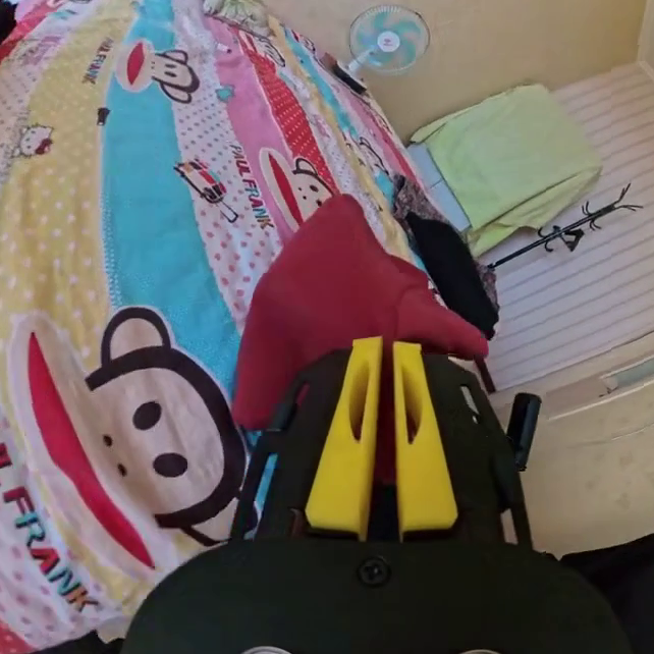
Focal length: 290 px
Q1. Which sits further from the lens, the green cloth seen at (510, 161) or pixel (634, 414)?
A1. The green cloth seen at (510, 161).

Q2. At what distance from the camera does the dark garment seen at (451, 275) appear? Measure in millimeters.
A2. Approx. 719 mm.

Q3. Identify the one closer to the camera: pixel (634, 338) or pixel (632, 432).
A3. Pixel (632, 432).

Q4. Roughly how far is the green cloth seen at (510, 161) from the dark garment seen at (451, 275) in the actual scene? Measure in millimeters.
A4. Approx. 1658 mm.

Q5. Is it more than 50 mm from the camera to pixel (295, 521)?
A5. Yep.

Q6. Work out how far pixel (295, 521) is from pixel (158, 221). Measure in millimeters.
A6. Approx. 302 mm.

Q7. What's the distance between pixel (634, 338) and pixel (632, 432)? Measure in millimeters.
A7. Approx. 1460 mm.

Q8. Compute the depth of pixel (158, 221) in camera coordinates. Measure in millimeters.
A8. Approx. 262 mm.

